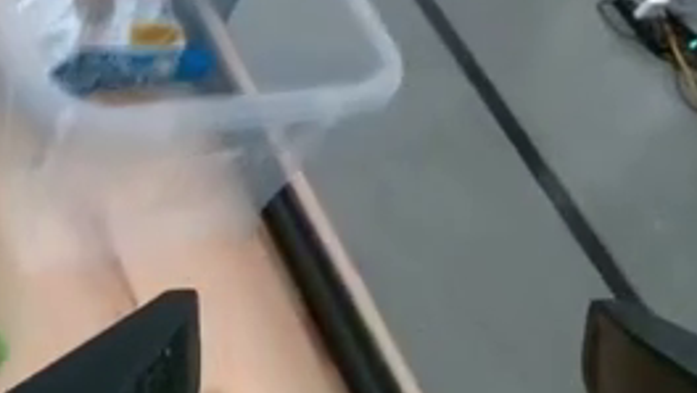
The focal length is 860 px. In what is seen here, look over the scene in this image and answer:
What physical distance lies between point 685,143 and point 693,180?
5.82 inches

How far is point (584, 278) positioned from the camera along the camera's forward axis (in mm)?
2037

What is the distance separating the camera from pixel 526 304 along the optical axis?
189.9cm

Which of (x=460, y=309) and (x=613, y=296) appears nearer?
(x=460, y=309)

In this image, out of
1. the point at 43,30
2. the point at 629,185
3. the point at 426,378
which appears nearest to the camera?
the point at 43,30

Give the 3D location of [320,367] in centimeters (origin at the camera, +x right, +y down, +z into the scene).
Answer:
(-1.6, 9.6, 48.4)

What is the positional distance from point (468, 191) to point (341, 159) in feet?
1.100

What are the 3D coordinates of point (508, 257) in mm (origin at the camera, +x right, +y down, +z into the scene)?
(359, 137, 1958)

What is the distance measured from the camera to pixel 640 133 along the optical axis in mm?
2525

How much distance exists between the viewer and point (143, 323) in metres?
0.095

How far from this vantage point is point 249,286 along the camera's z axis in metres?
0.494

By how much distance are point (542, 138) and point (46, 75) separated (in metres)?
2.068

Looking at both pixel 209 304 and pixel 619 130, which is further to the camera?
pixel 619 130

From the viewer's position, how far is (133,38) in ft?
1.607

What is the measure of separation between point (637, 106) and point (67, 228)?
2.426 m

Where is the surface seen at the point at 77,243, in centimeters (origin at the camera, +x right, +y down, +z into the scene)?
(-14.0, 2.4, 43.8)

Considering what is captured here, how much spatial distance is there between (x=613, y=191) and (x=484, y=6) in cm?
66.7

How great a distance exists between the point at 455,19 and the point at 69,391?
95.88 inches

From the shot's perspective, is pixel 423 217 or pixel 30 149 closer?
pixel 30 149

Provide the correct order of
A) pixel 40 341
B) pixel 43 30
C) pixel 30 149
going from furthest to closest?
1. pixel 43 30
2. pixel 40 341
3. pixel 30 149

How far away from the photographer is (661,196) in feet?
7.819

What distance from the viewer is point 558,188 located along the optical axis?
218.8 centimetres

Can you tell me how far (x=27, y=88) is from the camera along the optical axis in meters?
0.316
